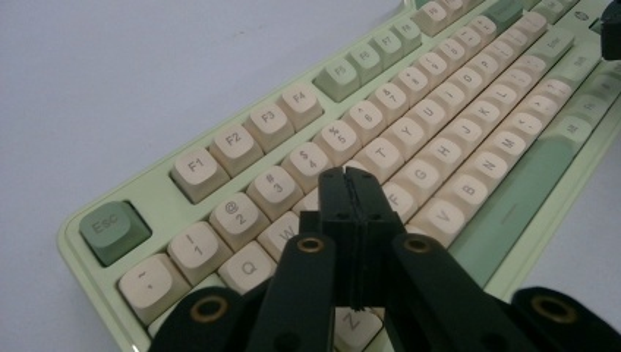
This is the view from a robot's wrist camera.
### Find the distance between point 410,207 and the camera.
5.2 inches

### Find the distance between point 363,129 and the camera.
5.9 inches

### Find the distance between point 202,203 and the camera.
5.2 inches

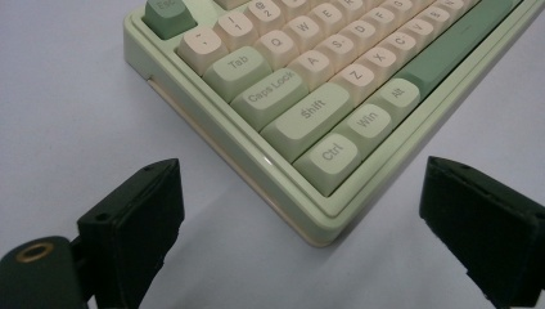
### Find the distance between point 152,66 and the camera.
5.3 inches

### Find the distance between point 285,70 and the camera.
4.9 inches

### Find the distance between point 370,224 and the camera.
4.8 inches

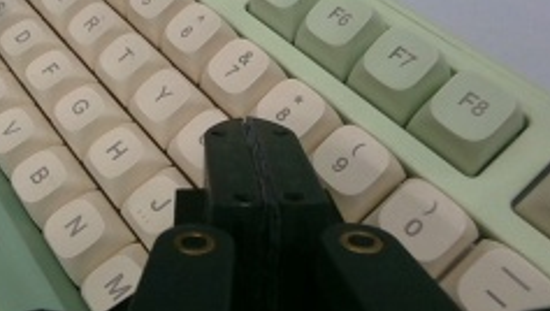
### Find the distance between point 421,61 and the camera.
4.8 inches

### Find the distance between point 527,140 and the camera.
4.7 inches

### Find the distance between point 105,277 and the camera.
4.4 inches

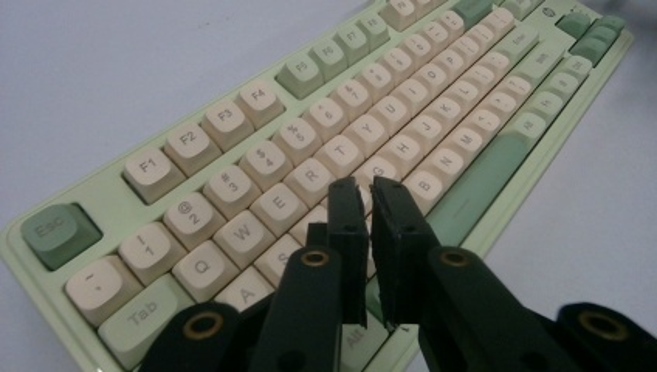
### Find the distance between point 389,343 and the camera.
4.8 inches

### Find the distance between point 439,154 and the camera.
6.4 inches

### Find the distance between point 535,157 and the camera.
6.8 inches

